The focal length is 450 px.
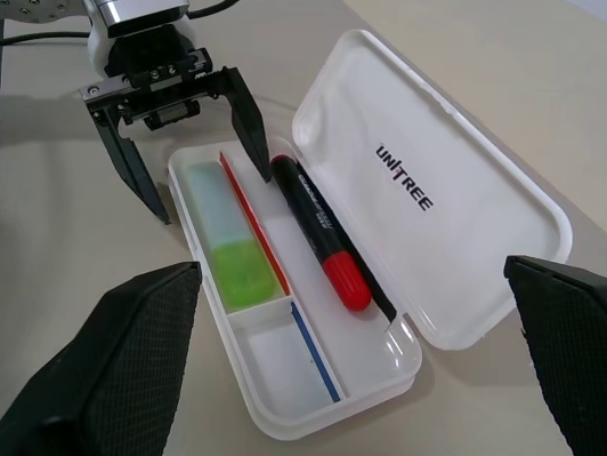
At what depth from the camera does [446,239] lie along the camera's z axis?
22.1 cm

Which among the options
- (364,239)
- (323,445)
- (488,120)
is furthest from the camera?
(488,120)

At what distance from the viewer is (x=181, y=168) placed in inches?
11.58

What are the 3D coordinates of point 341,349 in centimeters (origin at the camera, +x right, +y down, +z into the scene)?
(1.9, 6.1, 22.7)

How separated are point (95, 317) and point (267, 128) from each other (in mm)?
292

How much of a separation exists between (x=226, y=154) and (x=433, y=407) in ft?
0.66

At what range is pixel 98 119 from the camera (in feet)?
0.89

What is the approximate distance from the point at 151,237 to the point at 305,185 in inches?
3.83

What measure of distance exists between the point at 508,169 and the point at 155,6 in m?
0.19

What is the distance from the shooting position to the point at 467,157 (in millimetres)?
213

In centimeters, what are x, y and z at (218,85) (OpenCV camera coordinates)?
(-5.5, -9.3, 29.8)

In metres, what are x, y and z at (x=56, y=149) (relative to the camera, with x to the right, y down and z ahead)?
(-0.166, -0.053, 0.308)

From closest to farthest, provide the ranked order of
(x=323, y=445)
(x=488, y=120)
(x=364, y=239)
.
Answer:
(x=323, y=445) < (x=364, y=239) < (x=488, y=120)

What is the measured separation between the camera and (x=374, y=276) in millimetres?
248

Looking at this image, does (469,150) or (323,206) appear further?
(323,206)

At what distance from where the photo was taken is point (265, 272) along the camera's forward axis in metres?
0.24

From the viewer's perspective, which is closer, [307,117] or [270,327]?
[270,327]

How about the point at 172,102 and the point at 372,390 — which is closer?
the point at 372,390

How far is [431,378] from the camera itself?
0.720 feet

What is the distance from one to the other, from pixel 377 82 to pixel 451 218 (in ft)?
0.30

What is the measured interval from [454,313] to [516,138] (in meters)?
0.25

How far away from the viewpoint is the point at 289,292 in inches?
9.30

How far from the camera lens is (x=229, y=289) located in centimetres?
23.6
